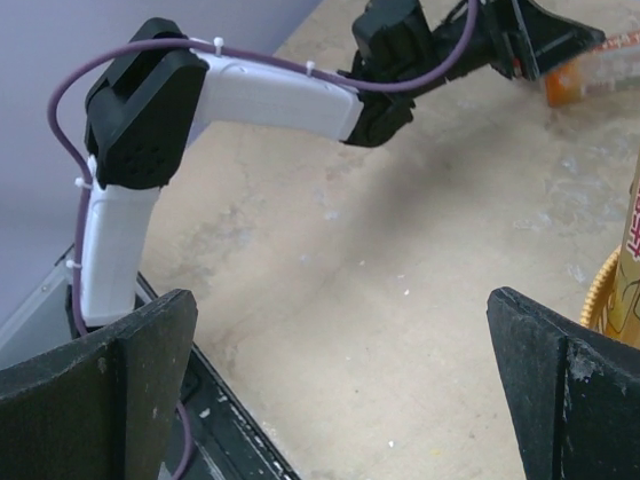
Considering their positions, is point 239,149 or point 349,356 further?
point 239,149

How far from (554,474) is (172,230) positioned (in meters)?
0.739

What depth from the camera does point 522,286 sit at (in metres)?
0.515

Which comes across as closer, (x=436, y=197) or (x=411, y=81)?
(x=411, y=81)

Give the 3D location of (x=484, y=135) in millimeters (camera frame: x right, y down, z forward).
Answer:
(207, -131, 611)

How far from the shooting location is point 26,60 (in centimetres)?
68.1

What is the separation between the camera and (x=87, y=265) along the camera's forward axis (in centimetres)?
49.4

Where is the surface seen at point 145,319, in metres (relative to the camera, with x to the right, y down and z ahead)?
(-0.040, 0.018, 0.117)

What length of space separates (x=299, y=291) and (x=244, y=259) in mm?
108

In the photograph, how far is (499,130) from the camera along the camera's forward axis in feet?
1.984

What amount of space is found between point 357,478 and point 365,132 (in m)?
0.364

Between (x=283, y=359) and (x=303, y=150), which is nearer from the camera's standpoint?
(x=283, y=359)

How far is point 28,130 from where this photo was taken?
2.380 ft

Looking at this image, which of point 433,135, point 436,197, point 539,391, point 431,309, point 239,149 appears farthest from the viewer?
point 239,149

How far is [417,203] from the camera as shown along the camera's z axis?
0.614 m

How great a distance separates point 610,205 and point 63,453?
557 mm

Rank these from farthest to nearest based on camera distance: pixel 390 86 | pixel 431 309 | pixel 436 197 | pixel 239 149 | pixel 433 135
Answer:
pixel 239 149
pixel 433 135
pixel 436 197
pixel 431 309
pixel 390 86

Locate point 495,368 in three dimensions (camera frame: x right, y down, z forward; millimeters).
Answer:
(179, 131, 494)

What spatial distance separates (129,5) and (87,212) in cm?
40.9

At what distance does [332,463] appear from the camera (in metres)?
0.527

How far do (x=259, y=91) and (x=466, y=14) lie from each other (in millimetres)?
236

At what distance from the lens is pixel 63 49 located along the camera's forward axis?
0.701 metres

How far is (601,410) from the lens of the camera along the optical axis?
0.081 metres
